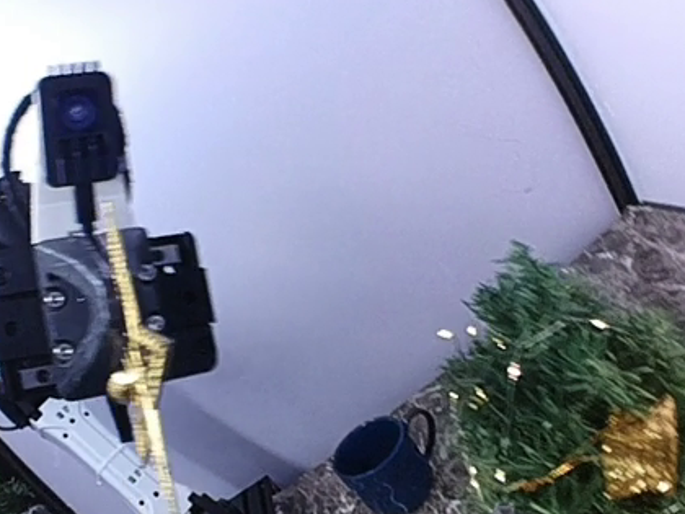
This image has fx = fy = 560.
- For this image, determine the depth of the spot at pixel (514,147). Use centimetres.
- 80.0 centimetres
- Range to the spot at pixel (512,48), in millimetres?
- 776 millimetres
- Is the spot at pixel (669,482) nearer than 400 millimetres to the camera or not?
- yes
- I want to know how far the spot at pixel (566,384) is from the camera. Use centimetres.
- 23.6 centimetres
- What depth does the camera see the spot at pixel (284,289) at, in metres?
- 0.747 metres
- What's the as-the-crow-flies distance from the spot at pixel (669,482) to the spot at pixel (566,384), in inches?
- 2.6 inches
